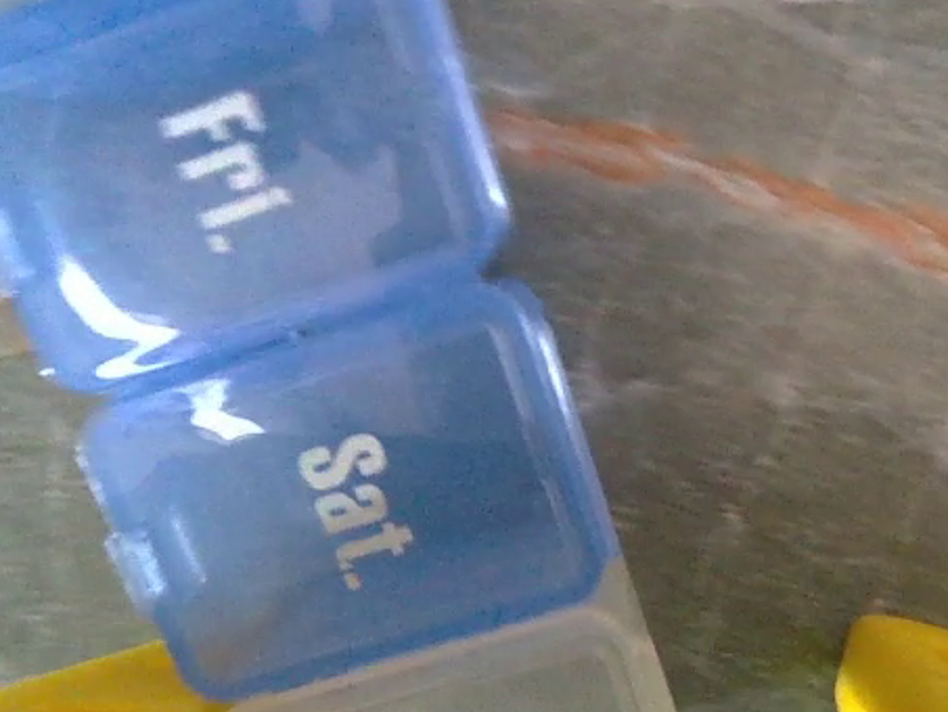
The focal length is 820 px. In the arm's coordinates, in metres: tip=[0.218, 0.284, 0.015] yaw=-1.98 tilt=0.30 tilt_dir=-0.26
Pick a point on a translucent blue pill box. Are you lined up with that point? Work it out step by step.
Translucent blue pill box: at (356, 493)
Where the gripper would land: (576, 657)
Error right in the picture ≈ -0.019 m
Error up in the picture ≈ 0.026 m
Picture right, in the arm's axes = (cos(yaw), sin(yaw)) = (cos(-1.98), sin(-1.98)) = (-0.398, -0.917)
Picture up, in the arm's axes = (-sin(yaw), cos(yaw)) = (0.917, -0.398)
Move = error right × picture right + error up × picture up = -0.019 × (-0.398, -0.917) + 0.026 × (0.917, -0.398) = (0.031, 0.007) m
Target = tip + move = (0.218, 0.284) + (0.031, 0.007) = (0.249, 0.291) m
Distance to move = √(0.031² + 0.007²) = 0.032 m
Lined up (within 0.02 m)? 0.032 ≥ 0.02, so no
